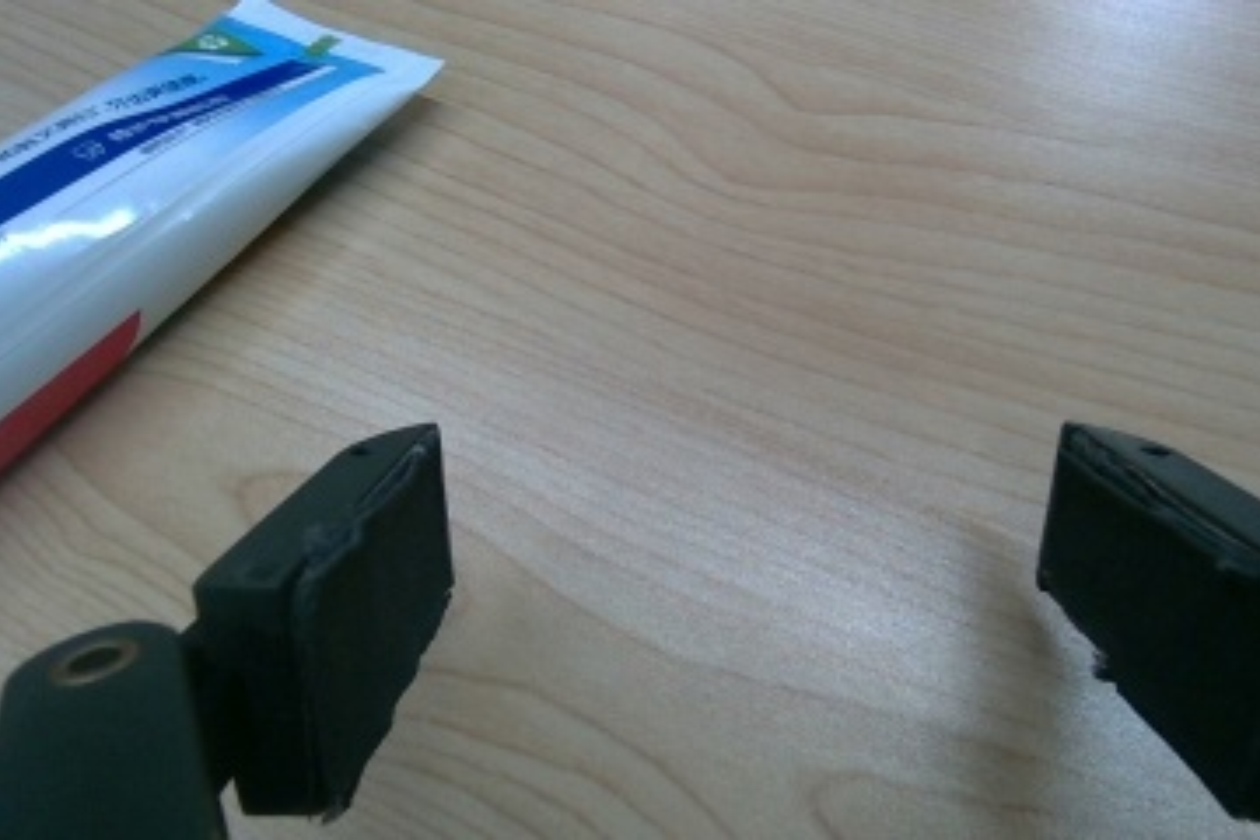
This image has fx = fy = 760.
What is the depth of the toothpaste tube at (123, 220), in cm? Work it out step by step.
Physical size ≈ 3.9 cm
Edges: (37, 124), (189, 293)
Size in pixels = sqrt((189 - 37)^2 + (293 - 124)^2) = 227 px
Distance from the camera = focal length * physical size / size in pixels = 760 * 3.9 / 227 = 13.1 cm
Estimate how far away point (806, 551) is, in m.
0.114
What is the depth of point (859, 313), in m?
0.134
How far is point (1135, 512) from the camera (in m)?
0.074
